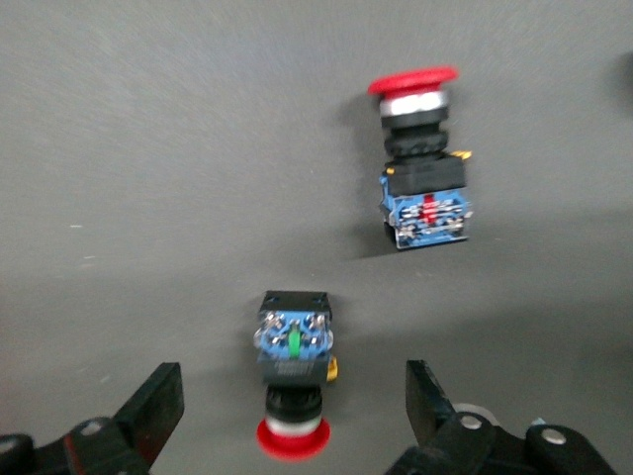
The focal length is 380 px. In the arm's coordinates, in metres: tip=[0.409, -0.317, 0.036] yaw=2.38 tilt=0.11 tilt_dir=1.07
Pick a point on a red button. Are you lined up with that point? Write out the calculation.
Red button: at (294, 371)
Where the gripper would land: (296, 365)
Error right in the image ≈ -0.001 m
Error up in the image ≈ -0.003 m
Image right, in the arm's axes = (cos(yaw), sin(yaw)) = (cos(2.38), sin(2.38)) = (-0.724, 0.690)
Image up, in the arm's axes = (-sin(yaw), cos(yaw)) = (-0.690, -0.724)
Move = error right · image right + error up · image up = -0.001 · (-0.724, 0.690) + (-0.003) · (-0.690, -0.724) = (0.003, 0.001) m
Target = tip + move = (0.409, -0.317) + (0.003, 0.001) = (0.412, -0.316) m
Length of the move = √(0.003² + 0.001²) = 0.003 m
Lined up (within 0.02 m)? 0.003 < 0.02, so yes
